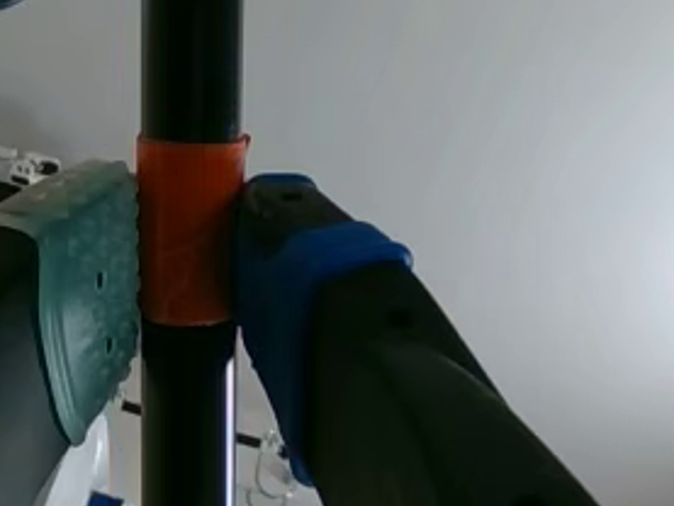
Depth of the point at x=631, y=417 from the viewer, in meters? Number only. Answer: 2.179
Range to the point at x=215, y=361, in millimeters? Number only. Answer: 124
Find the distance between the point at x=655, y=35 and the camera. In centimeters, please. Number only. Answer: 139.5
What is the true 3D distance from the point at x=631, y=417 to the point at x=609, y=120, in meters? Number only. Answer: 0.892
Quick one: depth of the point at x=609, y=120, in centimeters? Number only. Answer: 152.9
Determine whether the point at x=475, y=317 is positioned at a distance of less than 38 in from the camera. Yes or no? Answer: no
